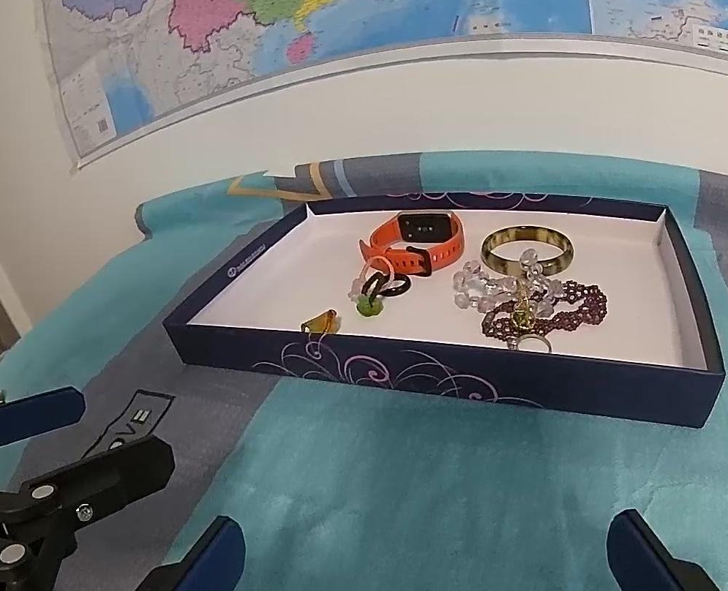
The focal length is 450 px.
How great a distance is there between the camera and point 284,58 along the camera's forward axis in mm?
435

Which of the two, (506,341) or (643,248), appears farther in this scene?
(643,248)

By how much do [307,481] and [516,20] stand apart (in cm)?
38.6

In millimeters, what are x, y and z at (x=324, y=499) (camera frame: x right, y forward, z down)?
(-17, 164, 80)

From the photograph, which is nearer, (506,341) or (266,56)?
(506,341)

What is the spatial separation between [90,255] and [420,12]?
29.64 inches

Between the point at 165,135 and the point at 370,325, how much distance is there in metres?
0.48

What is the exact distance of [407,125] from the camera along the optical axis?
0.42 metres

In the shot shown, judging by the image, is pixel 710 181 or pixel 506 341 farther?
pixel 710 181

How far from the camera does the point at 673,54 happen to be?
0.27m

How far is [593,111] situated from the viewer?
0.34 meters

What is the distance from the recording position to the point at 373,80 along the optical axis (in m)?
0.41

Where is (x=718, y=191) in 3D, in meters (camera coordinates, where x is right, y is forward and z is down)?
(0.293, 0.291, -0.110)

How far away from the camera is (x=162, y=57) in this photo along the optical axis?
491 millimetres

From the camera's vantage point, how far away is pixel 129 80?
1.742 ft

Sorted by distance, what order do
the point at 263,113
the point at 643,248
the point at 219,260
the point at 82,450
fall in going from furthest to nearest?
the point at 263,113 → the point at 219,260 → the point at 643,248 → the point at 82,450

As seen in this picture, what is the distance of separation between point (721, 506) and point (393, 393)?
154mm

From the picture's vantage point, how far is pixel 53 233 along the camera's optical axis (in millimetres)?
826

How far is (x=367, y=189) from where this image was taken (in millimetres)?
449

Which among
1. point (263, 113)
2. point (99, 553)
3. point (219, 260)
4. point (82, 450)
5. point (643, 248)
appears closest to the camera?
point (99, 553)

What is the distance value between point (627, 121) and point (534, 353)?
0.952ft

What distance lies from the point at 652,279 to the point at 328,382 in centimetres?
20.8

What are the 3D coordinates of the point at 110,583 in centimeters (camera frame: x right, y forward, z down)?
(-11.8, 14.4, 11.6)
